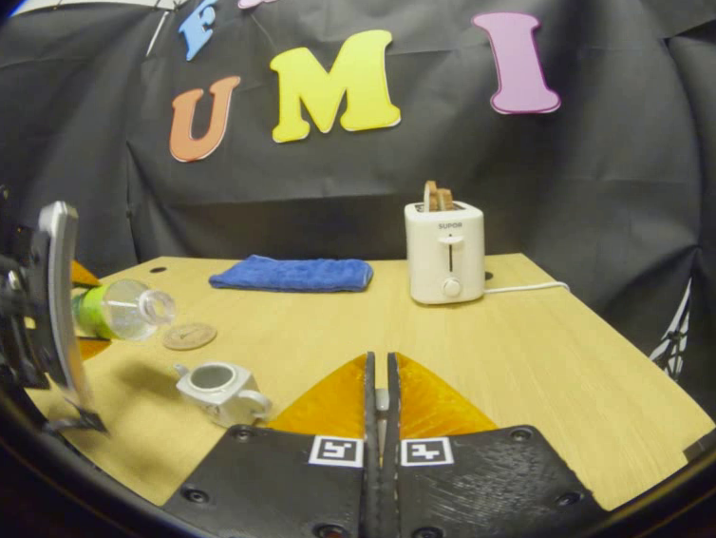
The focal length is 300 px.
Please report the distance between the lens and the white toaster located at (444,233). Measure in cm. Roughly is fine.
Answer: 45
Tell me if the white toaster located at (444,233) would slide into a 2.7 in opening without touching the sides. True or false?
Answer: false
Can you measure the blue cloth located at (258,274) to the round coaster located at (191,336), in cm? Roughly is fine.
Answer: 27
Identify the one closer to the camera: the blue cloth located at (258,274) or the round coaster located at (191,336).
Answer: round coaster
